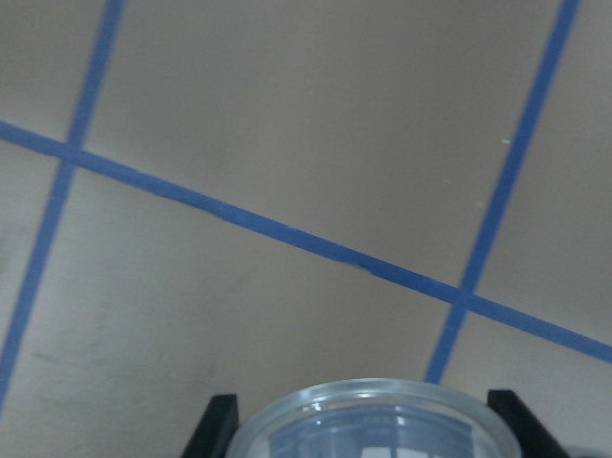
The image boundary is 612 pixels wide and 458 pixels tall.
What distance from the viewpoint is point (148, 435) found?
306 mm

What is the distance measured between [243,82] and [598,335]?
0.254 m

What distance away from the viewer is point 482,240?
0.289m

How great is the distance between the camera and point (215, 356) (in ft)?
0.985

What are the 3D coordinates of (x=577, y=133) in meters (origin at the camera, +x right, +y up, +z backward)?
(0.155, 0.054, -0.282)

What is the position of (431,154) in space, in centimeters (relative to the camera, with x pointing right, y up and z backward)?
(7.2, 4.3, -28.5)

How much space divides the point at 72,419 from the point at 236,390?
10.1cm

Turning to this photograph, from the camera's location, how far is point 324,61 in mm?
282

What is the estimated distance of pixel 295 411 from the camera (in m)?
0.151

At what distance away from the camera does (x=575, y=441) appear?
0.978ft

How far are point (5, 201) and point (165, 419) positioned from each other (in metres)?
0.158

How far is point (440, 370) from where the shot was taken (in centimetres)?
29.6

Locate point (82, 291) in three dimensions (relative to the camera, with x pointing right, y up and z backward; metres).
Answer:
(-0.131, -0.037, -0.299)

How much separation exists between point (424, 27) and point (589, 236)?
153 millimetres

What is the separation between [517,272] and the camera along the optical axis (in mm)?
290

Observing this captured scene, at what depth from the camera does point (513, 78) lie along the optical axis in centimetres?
28.0

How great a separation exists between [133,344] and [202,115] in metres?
0.141

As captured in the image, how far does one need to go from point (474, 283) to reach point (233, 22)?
20.3 centimetres
